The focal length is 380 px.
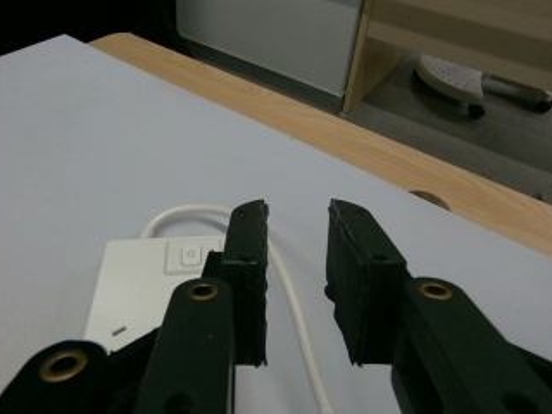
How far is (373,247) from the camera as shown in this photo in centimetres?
7.7

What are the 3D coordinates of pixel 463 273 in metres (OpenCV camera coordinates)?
(0.143, 0.051, 0.291)

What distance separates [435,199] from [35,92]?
0.47 meters

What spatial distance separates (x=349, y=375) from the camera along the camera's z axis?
23.2 cm

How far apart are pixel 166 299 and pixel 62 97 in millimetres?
326

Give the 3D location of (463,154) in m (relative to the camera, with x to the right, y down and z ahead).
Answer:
(0.704, -0.198, 1.427)

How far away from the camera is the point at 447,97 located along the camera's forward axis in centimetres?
172.3

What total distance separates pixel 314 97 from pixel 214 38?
551mm

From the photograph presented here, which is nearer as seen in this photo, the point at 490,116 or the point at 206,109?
the point at 206,109

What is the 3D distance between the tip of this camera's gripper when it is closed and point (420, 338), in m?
0.06

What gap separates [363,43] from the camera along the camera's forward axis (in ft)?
4.48

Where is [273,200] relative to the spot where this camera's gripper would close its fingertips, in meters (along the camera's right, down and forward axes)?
(-0.008, -0.012, 0.220)

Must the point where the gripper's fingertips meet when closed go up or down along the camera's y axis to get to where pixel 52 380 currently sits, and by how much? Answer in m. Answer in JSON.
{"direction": "down", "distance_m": 0.019}

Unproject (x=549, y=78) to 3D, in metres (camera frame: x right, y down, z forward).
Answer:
(0.811, -0.382, 1.128)

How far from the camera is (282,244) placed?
0.30 metres

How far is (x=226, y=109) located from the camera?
0.43m

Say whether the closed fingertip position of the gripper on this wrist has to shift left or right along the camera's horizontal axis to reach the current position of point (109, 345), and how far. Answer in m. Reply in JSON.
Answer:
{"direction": "left", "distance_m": 0.100}

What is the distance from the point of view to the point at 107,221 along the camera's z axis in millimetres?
304

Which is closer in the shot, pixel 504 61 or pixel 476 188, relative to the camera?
pixel 476 188

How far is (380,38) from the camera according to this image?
1.32 metres

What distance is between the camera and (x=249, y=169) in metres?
0.36

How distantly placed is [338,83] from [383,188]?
124.8 centimetres

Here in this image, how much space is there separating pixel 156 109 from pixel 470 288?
35.8 centimetres

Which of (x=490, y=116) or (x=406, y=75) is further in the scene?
(x=406, y=75)

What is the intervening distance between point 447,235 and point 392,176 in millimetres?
101

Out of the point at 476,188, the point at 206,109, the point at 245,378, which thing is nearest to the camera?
the point at 245,378

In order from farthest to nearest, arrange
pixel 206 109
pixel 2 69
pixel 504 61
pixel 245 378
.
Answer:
1. pixel 504 61
2. pixel 2 69
3. pixel 206 109
4. pixel 245 378
